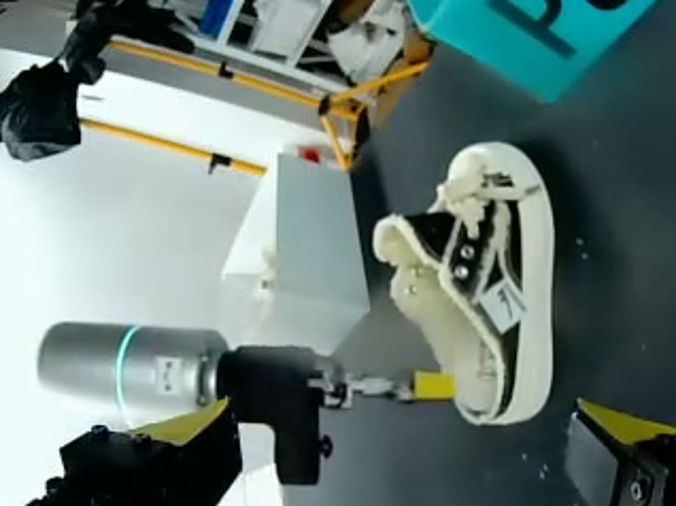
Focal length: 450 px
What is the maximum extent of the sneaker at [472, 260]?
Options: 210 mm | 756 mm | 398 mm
210 mm
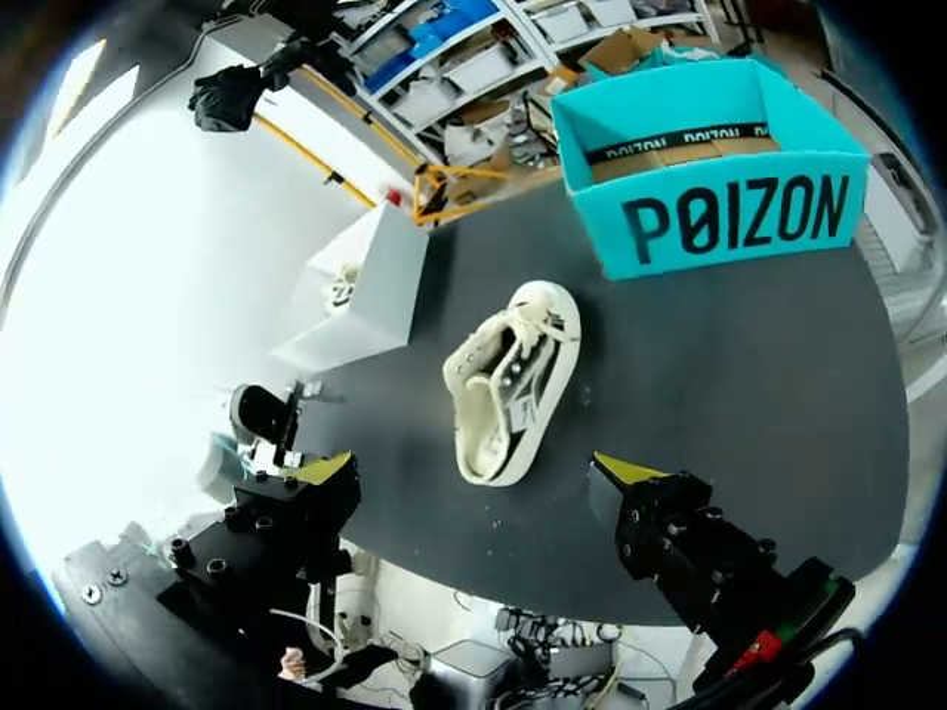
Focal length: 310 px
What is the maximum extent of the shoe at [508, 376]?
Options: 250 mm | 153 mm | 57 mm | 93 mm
250 mm
